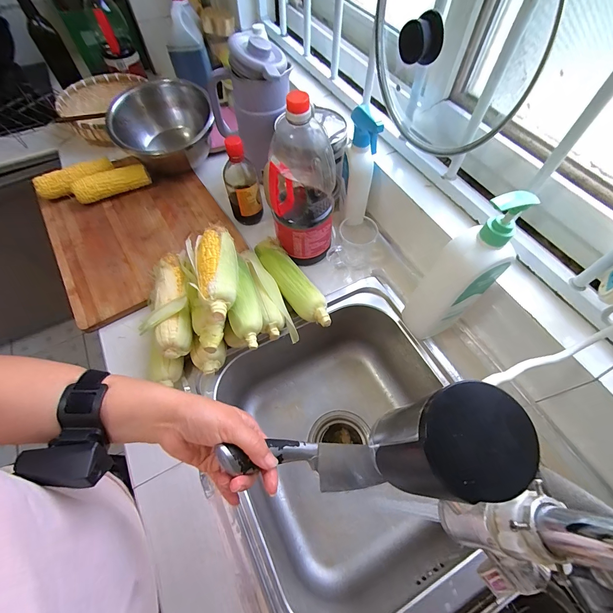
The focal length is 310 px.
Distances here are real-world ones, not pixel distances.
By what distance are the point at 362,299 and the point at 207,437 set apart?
394mm

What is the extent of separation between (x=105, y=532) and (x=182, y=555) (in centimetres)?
15.8

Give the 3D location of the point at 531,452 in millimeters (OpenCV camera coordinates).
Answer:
(126, 82, 174)

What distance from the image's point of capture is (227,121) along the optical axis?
87.8 centimetres

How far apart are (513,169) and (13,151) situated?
1.151 m

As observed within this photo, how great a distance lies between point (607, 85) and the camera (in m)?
0.319

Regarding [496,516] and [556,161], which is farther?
[556,161]

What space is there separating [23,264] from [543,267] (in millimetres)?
1432

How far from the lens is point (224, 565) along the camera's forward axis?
1.329 feet

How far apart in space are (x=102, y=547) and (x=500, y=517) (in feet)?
1.140

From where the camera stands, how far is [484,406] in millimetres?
180

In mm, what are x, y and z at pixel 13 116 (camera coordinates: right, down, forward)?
(-760, -494, 807)

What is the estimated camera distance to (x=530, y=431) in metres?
0.177

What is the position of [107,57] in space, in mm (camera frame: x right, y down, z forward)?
(-580, -723, 905)

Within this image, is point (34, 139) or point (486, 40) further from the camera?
point (34, 139)

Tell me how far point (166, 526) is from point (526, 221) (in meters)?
0.721

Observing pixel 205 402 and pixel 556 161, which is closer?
pixel 205 402

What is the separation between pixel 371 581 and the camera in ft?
1.603

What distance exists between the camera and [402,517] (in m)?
0.567

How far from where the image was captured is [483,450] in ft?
0.568

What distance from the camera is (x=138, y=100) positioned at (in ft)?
2.453

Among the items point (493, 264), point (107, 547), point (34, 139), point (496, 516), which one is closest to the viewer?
point (496, 516)

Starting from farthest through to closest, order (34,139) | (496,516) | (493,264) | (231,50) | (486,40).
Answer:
(34,139) > (231,50) > (486,40) > (493,264) > (496,516)
